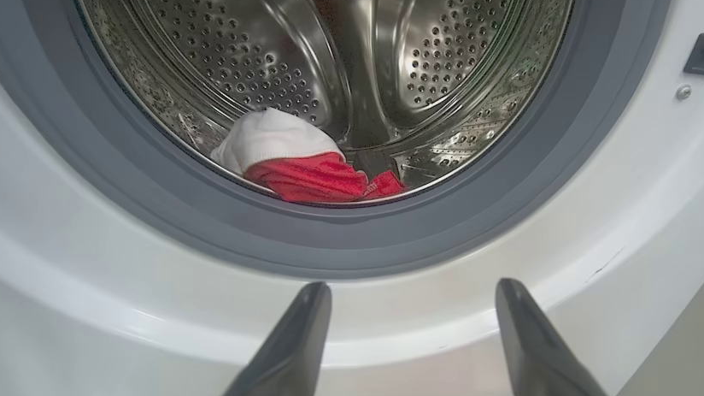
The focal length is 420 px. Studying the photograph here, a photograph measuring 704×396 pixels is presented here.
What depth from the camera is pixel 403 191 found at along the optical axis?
0.325m

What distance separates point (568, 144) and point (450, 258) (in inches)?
4.18

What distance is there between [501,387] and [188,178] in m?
0.315

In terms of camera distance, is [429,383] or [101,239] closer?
[101,239]

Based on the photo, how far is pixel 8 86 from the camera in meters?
0.194

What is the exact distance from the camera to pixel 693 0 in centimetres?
18.5

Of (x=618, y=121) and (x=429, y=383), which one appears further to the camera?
(x=429, y=383)

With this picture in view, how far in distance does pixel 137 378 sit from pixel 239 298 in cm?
10.1

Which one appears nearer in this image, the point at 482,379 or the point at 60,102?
the point at 60,102

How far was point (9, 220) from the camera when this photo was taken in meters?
0.236

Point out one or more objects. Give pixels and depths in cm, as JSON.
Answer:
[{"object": "steel drum", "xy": [326, 38], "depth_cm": 52.3}]

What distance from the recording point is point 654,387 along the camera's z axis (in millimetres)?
507

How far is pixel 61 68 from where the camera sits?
20.2 centimetres

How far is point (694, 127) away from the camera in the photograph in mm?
224

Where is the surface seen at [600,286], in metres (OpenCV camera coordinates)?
(0.183, 0.066, 0.286)

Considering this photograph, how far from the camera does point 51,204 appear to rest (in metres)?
0.233

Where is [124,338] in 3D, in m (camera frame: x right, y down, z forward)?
(-0.144, 0.090, 0.279)

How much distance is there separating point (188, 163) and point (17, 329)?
0.464ft
